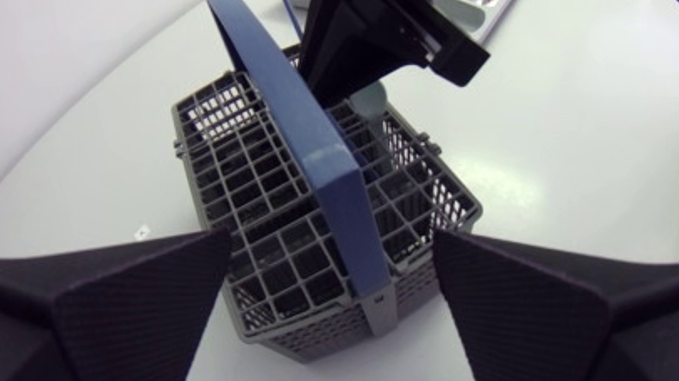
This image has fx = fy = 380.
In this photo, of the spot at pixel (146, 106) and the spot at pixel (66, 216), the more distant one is the spot at pixel (146, 106).
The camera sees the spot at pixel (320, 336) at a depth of 0.23 m.
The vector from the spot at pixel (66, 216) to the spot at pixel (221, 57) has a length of 0.33 m.
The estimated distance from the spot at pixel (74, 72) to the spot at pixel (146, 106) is 0.21 m.
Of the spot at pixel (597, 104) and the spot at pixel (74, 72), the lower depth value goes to the spot at pixel (597, 104).
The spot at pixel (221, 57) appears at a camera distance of 0.54 m.
